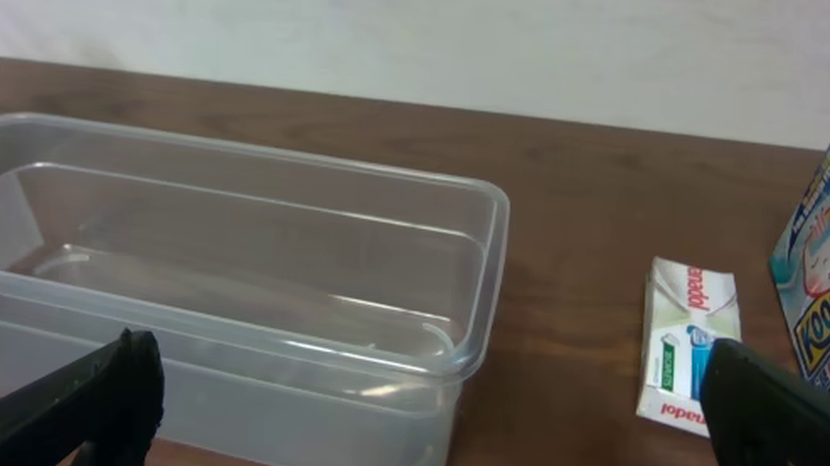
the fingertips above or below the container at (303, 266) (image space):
Below.
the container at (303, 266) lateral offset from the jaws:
Left: 8.2 centimetres.
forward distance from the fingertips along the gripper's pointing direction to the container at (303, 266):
22.1 centimetres.
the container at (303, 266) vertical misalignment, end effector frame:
Down: 12.4 centimetres.
